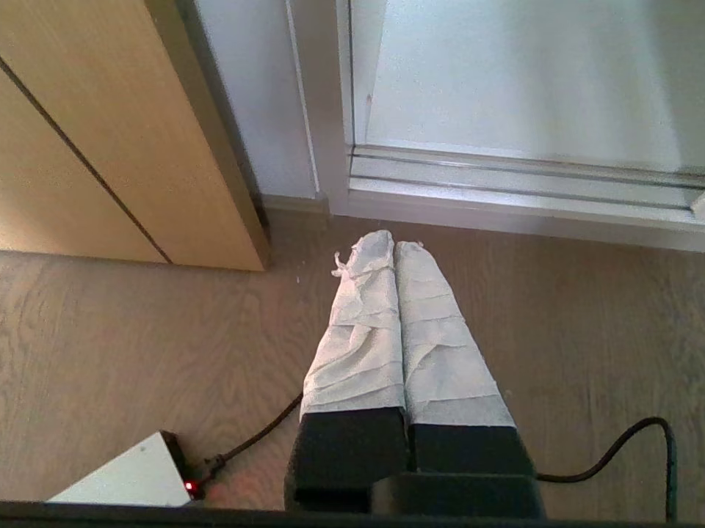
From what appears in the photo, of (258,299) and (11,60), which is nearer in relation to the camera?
(11,60)

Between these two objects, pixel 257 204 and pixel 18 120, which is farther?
pixel 257 204

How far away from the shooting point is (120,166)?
53.3cm

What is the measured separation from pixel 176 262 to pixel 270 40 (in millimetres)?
393

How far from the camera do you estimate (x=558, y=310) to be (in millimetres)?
719

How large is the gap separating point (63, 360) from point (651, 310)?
2.900 feet

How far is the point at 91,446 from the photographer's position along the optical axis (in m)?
0.640

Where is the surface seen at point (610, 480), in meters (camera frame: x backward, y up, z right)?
(-0.618, -0.283, 0.336)

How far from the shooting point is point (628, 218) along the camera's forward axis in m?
0.721

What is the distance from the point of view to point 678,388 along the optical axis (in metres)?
0.669

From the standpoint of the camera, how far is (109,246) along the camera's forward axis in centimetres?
72.9

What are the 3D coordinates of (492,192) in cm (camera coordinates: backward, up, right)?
(-73.1, 10.9, 21.2)

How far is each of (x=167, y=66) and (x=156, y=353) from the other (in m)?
0.450

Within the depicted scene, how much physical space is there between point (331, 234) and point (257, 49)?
338 millimetres

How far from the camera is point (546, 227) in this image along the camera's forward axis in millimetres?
760

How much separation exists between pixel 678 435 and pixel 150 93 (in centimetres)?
76.3

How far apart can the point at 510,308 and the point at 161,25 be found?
1.907ft

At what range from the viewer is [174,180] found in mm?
549

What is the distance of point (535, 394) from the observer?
2.181 feet

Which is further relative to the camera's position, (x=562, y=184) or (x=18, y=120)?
(x=562, y=184)

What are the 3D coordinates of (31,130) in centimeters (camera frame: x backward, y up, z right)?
(-48.7, 13.8, -33.2)
